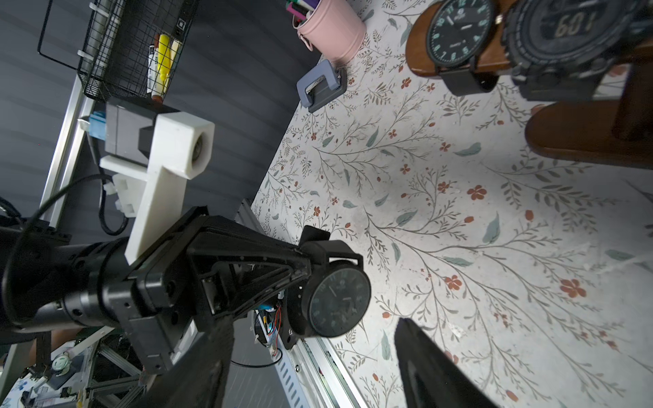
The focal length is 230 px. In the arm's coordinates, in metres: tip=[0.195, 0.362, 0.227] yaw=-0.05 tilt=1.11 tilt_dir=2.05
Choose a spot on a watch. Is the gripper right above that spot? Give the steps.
Watch: at (461, 29)
Spot straight below the gripper: (467, 320)
Gap right in the picture ≈ 0.075 m (measured in the arm's xy plane; from this camera angle, the point appears left of the landing spot)
Gap up in the picture ≈ 0.161 m
Picture right, in the arm's axes = (cos(yaw), sin(yaw)) = (cos(-0.05), sin(-0.05)) = (0.999, -0.050)
Picture up, in the arm's axes = (-sin(yaw), cos(yaw)) = (0.050, 0.999)
Move = gap right × picture right + gap up × picture up = 0.075 × (0.999, -0.050) + 0.161 × (0.050, 0.999) = (0.083, 0.157) m
Target = tip + move = (0.195, 0.362) + (0.083, 0.157) = (0.278, 0.519) m
Length of the move = √(0.083² + 0.157²) = 0.178 m
Lined up (within 0.02 m)? 0.178 ≥ 0.02, so no
